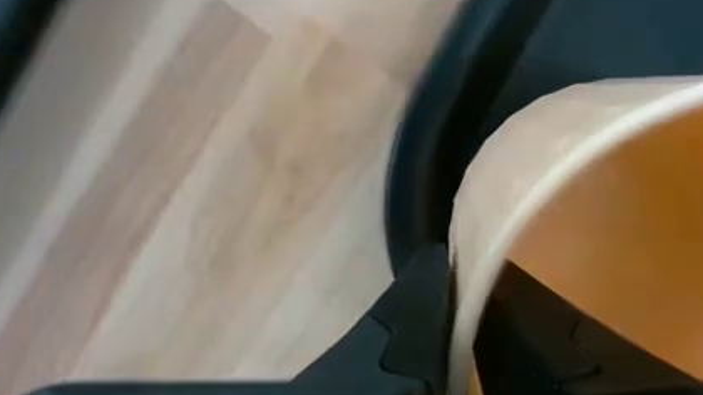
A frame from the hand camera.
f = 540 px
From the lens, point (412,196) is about 14.6 cm away.
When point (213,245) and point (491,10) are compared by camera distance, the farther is point (213,245).
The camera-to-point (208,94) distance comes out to 15.0 cm.
